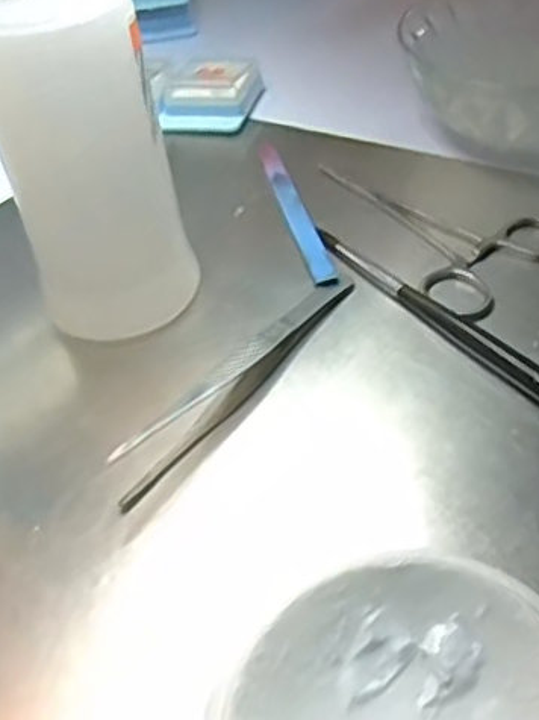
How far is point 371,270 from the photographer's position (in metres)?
0.338

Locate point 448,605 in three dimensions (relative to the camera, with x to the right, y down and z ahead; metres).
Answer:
(0.045, 0.060, 0.220)

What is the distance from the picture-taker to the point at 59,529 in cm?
27.5

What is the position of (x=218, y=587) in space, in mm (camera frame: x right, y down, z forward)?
(-13, 62, 253)

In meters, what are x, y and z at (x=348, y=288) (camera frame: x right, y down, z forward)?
(0.031, -0.028, 0.337)

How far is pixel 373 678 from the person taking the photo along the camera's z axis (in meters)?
0.216

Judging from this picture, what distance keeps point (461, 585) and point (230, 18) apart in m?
0.517

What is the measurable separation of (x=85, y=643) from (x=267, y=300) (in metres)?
0.140

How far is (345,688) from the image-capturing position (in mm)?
215

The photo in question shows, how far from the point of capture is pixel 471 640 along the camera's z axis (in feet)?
0.704

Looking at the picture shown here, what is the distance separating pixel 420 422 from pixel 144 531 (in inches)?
3.64

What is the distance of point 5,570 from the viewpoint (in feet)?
0.877

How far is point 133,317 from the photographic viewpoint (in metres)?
0.330

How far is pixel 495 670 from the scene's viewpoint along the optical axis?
21.0cm

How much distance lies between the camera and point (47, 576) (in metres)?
0.264

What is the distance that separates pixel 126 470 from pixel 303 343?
0.260 ft

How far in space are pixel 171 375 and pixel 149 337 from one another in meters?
0.025

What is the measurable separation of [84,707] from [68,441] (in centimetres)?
9.1
